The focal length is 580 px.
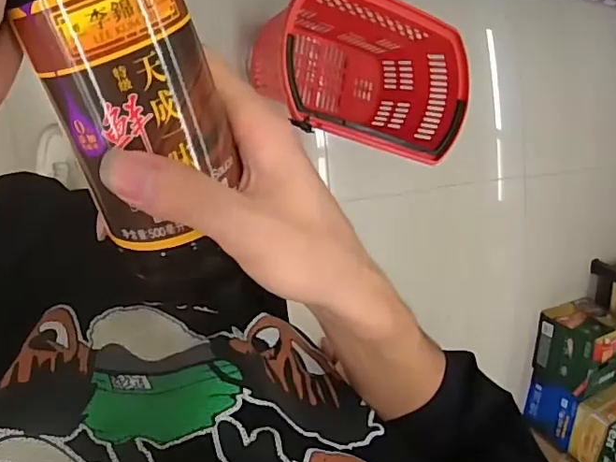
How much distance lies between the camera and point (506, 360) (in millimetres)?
1898

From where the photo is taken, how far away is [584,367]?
175.7 centimetres

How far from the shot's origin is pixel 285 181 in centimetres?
24.6

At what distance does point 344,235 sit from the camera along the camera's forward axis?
0.265 metres

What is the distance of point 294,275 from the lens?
248 mm

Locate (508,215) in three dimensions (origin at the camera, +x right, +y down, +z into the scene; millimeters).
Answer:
(658, -59, 1764)

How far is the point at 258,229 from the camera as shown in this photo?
0.231 metres

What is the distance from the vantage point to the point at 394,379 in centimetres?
33.1

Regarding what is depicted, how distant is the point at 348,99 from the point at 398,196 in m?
0.287

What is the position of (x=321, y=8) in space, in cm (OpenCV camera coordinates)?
(6.0, -46.6, 117.9)

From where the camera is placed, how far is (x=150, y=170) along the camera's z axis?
0.670 feet

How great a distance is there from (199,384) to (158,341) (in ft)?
0.167

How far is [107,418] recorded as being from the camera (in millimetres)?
273

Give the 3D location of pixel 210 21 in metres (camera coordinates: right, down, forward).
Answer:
(-0.190, -0.473, 1.235)
